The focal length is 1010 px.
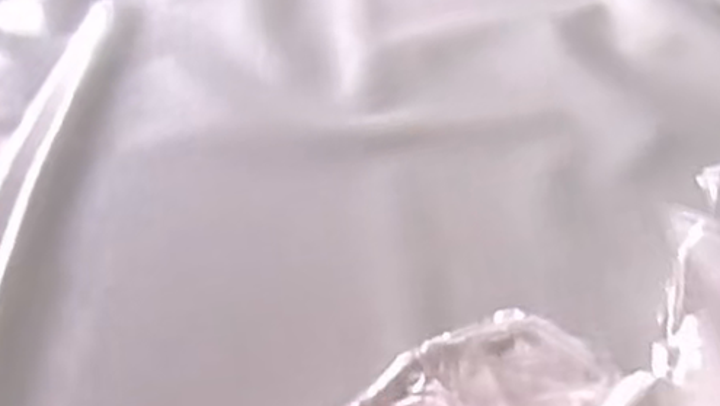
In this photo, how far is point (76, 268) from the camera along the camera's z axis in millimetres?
626

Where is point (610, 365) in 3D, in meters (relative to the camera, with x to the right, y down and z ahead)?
(0.131, 0.085, 0.538)

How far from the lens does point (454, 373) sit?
1.740ft

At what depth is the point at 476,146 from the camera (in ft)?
2.312

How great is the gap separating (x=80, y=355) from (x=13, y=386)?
38 millimetres

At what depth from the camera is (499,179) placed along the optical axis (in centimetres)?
67.6

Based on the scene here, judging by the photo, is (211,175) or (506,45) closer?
(211,175)

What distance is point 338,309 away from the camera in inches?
22.98

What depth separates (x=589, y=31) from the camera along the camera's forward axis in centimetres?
81.6

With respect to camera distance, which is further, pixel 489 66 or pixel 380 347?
pixel 489 66

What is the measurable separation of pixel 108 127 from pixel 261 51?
14.7 cm

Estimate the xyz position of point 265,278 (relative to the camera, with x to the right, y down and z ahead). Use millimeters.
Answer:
(-57, 45, 612)

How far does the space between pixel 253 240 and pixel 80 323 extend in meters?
0.117

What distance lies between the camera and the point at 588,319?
57.1 cm

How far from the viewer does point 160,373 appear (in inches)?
21.85

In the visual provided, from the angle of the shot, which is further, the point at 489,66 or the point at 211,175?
the point at 489,66

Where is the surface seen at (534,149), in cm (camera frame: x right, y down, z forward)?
(12.1, -3.8, 70.2)

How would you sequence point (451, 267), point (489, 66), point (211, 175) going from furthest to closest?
point (489, 66) > point (211, 175) > point (451, 267)

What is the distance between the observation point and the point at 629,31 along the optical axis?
2.655 feet

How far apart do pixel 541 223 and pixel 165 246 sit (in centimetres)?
23.8

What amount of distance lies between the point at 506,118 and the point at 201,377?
0.306m

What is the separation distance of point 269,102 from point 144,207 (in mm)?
142

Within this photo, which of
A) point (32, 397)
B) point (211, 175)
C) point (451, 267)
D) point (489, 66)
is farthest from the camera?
point (489, 66)
